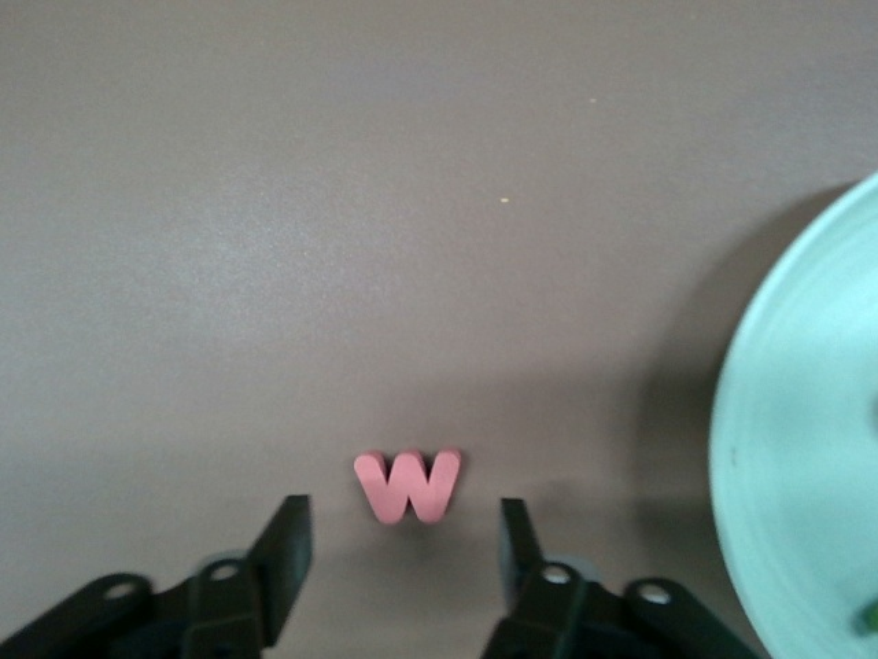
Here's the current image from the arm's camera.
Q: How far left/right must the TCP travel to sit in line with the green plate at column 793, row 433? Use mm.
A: 125 millimetres to the right.
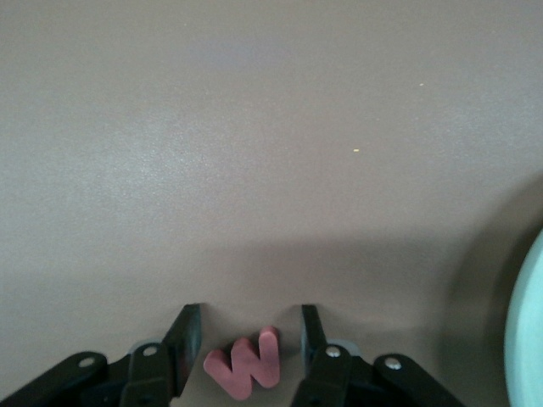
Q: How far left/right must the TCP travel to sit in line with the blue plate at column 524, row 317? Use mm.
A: 109 millimetres to the right.
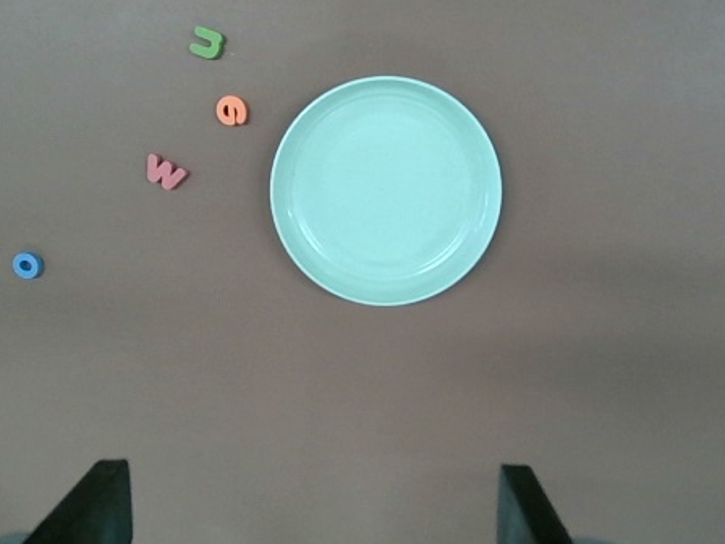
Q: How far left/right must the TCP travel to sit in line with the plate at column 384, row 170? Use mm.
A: 34 millimetres to the right.
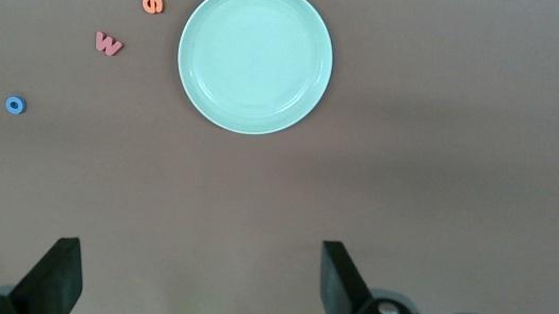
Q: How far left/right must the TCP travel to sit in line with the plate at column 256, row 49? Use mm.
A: 47 millimetres to the right.
